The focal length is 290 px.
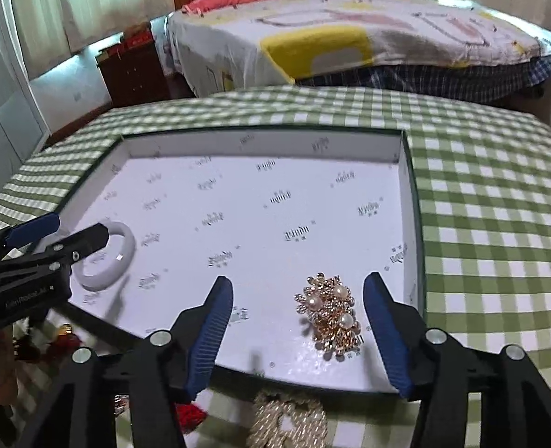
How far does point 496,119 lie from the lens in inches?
12.56

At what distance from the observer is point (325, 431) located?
0.12m

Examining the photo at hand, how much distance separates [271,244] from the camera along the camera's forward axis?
20.9 centimetres

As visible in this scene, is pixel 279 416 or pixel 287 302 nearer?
pixel 279 416

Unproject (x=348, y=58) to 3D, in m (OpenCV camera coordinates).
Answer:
(0.132, -0.308, 0.457)

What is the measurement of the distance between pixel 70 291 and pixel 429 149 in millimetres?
322

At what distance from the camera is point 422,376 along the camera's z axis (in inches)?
2.17

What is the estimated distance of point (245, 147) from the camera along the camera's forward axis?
28.4 centimetres

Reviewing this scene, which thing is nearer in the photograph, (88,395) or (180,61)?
(88,395)

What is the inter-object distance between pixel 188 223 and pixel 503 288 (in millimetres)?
252

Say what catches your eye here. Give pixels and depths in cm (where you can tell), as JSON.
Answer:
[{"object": "box", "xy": [413, 217], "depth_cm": 17.0}, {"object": "green checked tablecloth", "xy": [516, 245], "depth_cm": 16.6}, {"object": "bangle", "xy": [108, 259]}, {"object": "pearl necklace", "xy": [292, 437]}]

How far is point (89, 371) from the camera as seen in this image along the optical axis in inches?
2.19

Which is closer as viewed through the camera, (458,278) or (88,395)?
(88,395)

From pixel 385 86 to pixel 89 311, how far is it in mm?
603

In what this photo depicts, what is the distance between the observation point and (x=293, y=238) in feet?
0.69

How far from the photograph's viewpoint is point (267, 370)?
149mm

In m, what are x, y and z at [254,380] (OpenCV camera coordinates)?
(-0.013, 0.089, 0.146)

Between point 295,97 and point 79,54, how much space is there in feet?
7.75
